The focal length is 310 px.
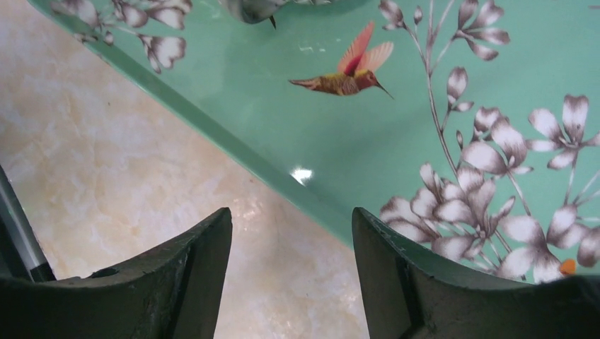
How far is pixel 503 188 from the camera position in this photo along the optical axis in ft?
0.661

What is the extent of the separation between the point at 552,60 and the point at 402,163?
0.120 m

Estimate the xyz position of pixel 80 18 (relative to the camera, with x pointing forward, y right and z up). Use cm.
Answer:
(21.5, -15.7, 11.0)

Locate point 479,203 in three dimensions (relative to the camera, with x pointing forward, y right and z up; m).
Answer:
(0.202, 0.119, -0.021)

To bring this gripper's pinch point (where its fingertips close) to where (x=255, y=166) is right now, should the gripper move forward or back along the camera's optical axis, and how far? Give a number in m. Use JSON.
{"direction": "forward", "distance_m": 0.052}

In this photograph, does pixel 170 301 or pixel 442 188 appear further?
pixel 442 188

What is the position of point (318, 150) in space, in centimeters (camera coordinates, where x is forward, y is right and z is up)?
(20.8, 1.3, 1.4)

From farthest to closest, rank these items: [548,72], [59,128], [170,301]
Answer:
[59,128]
[548,72]
[170,301]

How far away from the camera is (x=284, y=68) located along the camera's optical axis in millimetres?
208

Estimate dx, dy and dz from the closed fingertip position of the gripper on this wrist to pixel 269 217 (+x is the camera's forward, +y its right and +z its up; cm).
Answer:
(6.4, -1.7, -1.2)

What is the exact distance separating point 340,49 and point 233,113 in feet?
0.279

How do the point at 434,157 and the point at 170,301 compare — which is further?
the point at 434,157

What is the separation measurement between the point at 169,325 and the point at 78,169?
0.648 feet

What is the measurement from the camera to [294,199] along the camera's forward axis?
198mm

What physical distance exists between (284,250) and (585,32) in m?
0.247

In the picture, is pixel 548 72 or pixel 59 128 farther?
pixel 59 128

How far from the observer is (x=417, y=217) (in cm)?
20.4

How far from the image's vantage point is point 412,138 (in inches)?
8.03

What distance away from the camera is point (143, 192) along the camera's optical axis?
8.56 inches

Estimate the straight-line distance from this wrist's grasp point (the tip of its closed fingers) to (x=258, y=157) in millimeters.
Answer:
70

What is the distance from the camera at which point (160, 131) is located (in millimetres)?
217

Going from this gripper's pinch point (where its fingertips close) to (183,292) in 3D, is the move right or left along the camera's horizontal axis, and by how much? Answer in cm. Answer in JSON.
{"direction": "left", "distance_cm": 2.8}

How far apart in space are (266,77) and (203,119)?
2.02 inches

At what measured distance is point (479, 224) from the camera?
0.664ft

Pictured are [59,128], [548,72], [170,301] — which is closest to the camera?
[170,301]

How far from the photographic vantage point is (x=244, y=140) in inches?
8.29

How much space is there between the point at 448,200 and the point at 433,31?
0.374ft
